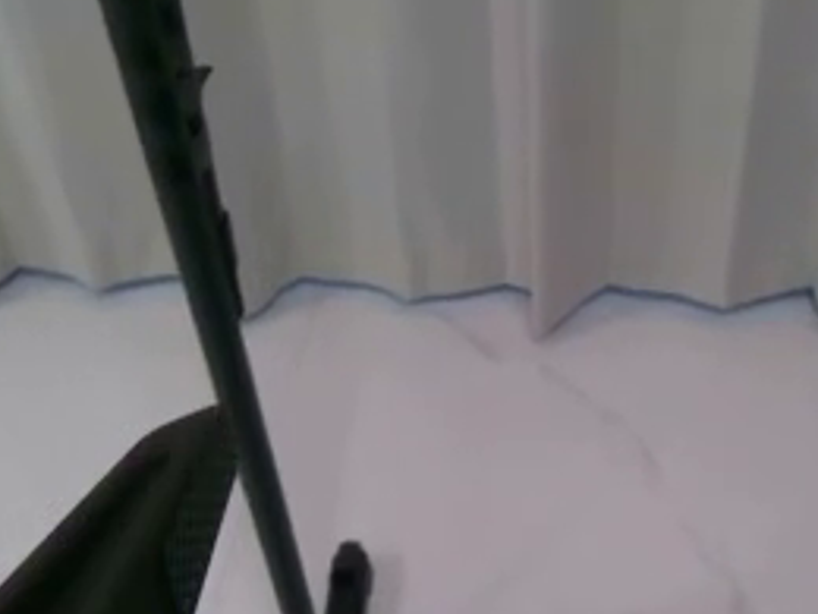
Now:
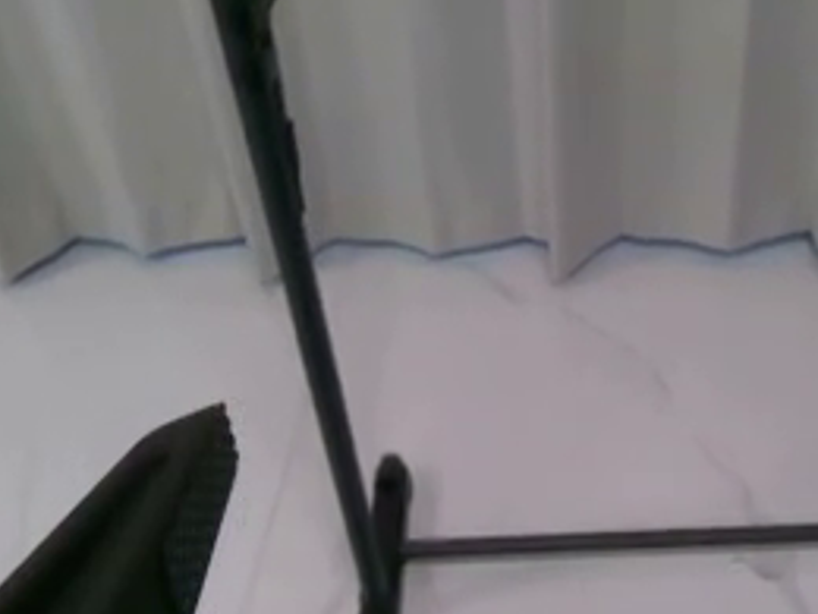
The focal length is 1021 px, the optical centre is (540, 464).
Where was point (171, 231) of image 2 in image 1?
[124, 263]
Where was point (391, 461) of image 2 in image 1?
[350, 548]
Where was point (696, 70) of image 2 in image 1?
[699, 117]
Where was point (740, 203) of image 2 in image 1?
[739, 253]
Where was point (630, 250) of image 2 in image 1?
[618, 303]
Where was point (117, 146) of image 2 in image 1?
[61, 175]
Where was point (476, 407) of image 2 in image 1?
[447, 482]
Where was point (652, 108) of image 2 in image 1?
[649, 155]
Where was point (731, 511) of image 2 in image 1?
out of view
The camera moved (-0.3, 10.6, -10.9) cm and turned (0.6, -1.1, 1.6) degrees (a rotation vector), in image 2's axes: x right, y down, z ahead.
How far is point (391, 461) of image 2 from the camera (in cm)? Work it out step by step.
In image 1: (350, 548)
Lens distortion: small
Corrected for the turn = (350, 548) rotated by (-0.6, 1.1, -1.6) degrees = (373, 563)
Parallax in y = 563 - 461 = 102 px
Pixels from centre = 563 - 464 = 99 px
Depth = (focal length * move down - pixels from centre * move ahead) / parallax = (1021 * 10.6 - 99 * (-10.9)) / 102 = (10822.6 - (-1079.1)) / 102 = 11901.7 / 102 = 116.7 cm
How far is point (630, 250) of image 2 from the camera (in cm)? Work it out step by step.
In image 1: (618, 303)
Lens distortion: small
Corrected for the turn = (618, 303) rotated by (-0.6, 1.1, -1.6) degrees = (633, 311)
Parallax in y = 311 - 250 = 61 px
Pixels from centre = 311 - 464 = -153 px
Depth = (focal length * move down - pixels from centre * move ahead) / parallax = (1021 * 10.6 - (-153) * (-10.9)) / 61 = (10822.6 - 1667.7) / 61 = 9154.9 / 61 = 150.1 cm
